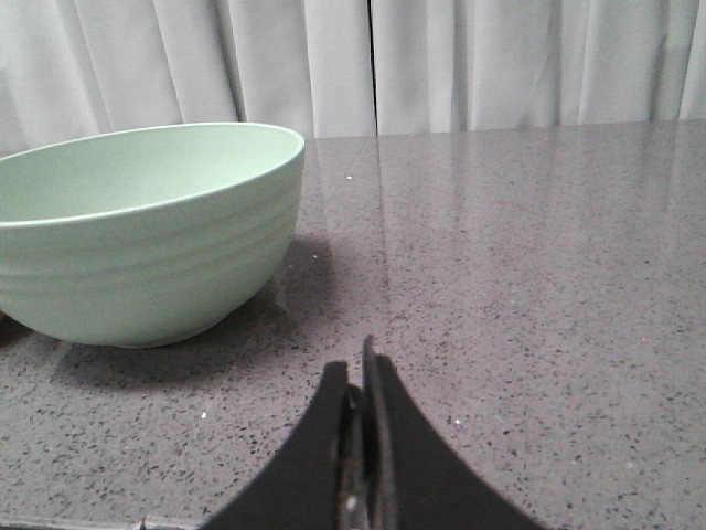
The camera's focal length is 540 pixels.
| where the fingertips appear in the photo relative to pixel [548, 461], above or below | above |
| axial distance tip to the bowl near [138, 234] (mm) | 117 |
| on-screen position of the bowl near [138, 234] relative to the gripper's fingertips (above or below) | above |
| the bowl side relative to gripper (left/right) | left |
